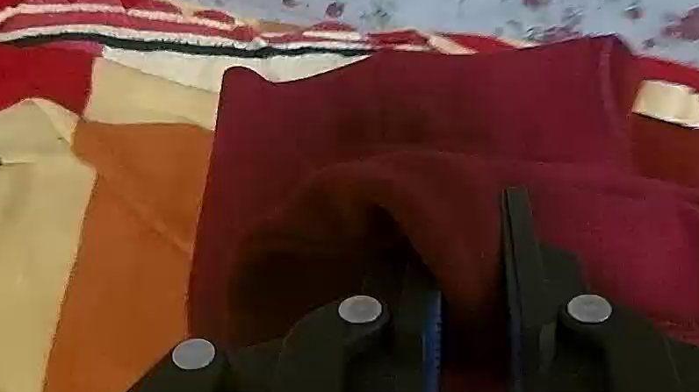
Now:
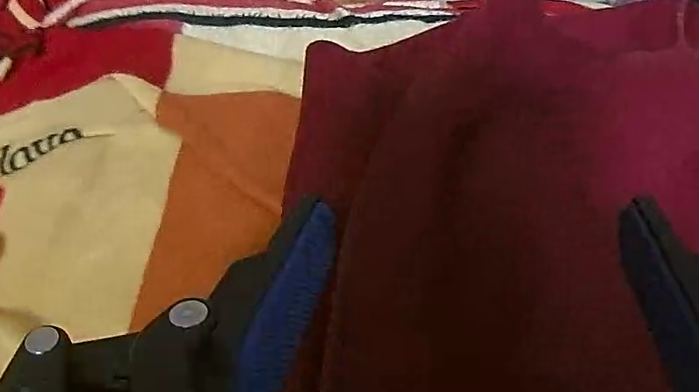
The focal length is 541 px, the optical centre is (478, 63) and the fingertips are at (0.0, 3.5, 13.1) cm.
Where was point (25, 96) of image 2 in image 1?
out of view
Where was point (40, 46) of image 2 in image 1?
out of view
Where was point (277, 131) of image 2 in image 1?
[189, 164]
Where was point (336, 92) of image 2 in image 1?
[250, 124]
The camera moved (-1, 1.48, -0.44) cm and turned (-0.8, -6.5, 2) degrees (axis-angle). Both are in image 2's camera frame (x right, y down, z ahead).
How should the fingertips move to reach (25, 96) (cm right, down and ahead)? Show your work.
Same point in image 1: out of view, so can't triangulate
Estimated depth ≈ 19.9 cm
Right of the camera ≈ -22.6 cm
Down from the camera ≈ 1.6 cm
From the fingertips = (right, down, depth) - fingertips = (-22.6, 1.6, 19.9) - (0.0, 3.5, 13.1) = (-22.6, -1.9, 6.8) cm
Between the fingers? no
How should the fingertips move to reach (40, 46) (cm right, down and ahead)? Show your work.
Same point in image 1: out of view, so can't triangulate
Estimated depth ≈ 22.4 cm
Right of the camera ≈ -23.9 cm
Down from the camera ≈ -0.9 cm
From the fingertips = (right, down, depth) - fingertips = (-23.9, -0.9, 22.4) - (0.0, 3.5, 13.1) = (-23.9, -4.4, 9.3) cm
Between the fingers? no
